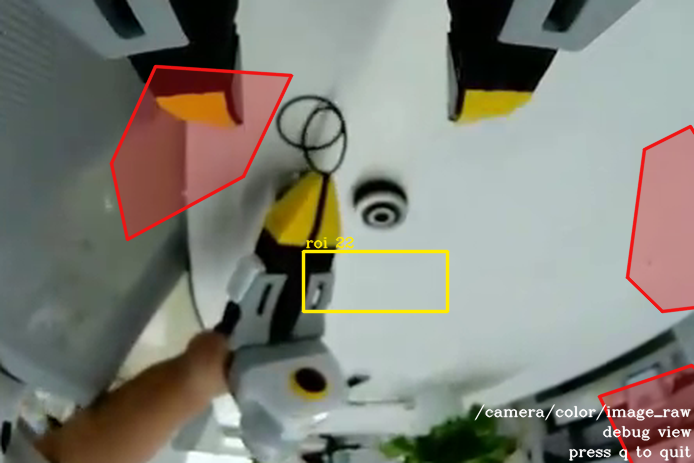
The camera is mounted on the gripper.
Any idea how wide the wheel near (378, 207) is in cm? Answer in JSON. {"estimate_cm": 4.1}
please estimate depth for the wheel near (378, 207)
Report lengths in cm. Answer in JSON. {"estimate_cm": 24.9}
